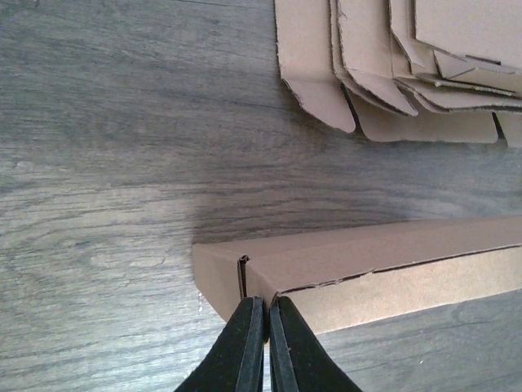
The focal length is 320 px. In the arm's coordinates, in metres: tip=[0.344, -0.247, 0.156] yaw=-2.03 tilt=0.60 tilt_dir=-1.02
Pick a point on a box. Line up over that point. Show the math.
Box: at (348, 277)
Spot straight below the gripper: (206, 266)
Gap right in the picture ≈ 0.024 m
Gap up in the picture ≈ 0.011 m, ignoring height (the point only appears below the landing spot because of the viewpoint)
Picture right, in the arm's axes = (cos(yaw), sin(yaw)) = (cos(-2.03), sin(-2.03)) = (-0.443, -0.896)
Picture up, in the arm's axes = (-sin(yaw), cos(yaw)) = (0.896, -0.443)
Move = gap right × picture right + gap up × picture up = 0.024 × (-0.443, -0.896) + 0.011 × (0.896, -0.443) = (-0.001, -0.026) m
Target = tip + move = (0.344, -0.247) + (-0.001, -0.026) = (0.343, -0.273) m
Distance to move = √((-0.001)² + (-0.026)²) = 0.026 m
Lined up to begin with (within 0.02 m)? 0.026 ≥ 0.02, so no
